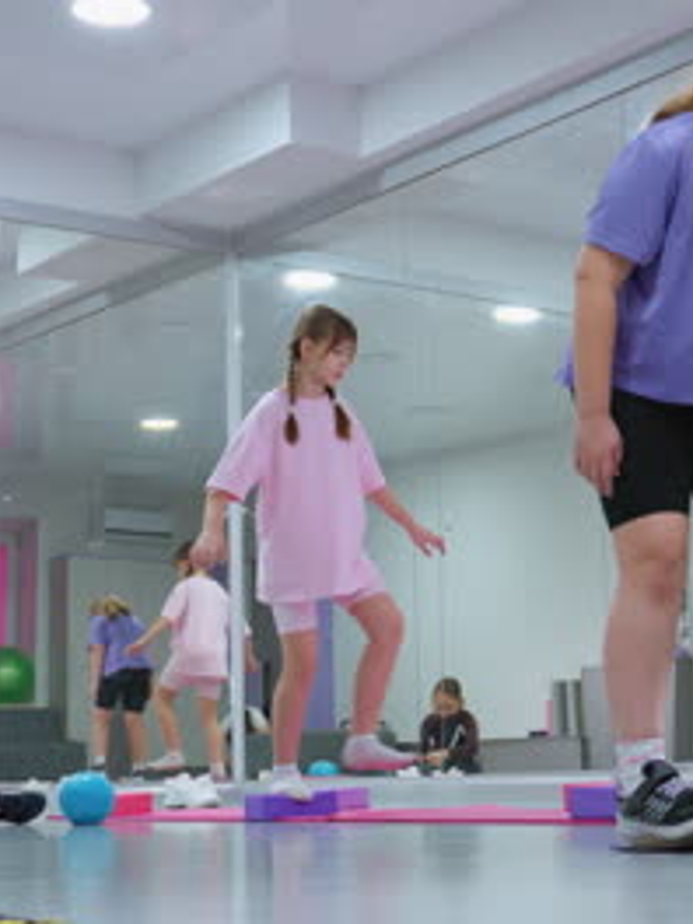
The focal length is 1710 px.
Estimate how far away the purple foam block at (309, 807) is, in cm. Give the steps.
Edges: (243, 809), (369, 800)
Physical size ≈ 40.2 cm
Size in the image = √((369 − 243)² + (809 − 800)²) = 126 px
Depth = focal length × physical size / size in the image = 1710 × 40.2 / 126 = 545.6 cm
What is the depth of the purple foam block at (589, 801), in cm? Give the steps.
Edges: (562, 802), (618, 802)
Physical size ≈ 13.8 cm
Size in the image = 618 − 562 = 56 px
Depth = focal length × physical size / size in the image = 1710 × 13.8 / 56 = 421.4 cm
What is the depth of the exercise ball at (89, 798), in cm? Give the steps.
Edges: (55, 798), (115, 798)
Physical size ≈ 20.8 cm
Size in the image = 115 − 55 = 60 px
Depth = focal length × physical size / size in the image = 1710 × 20.8 / 60 = 592.8 cm
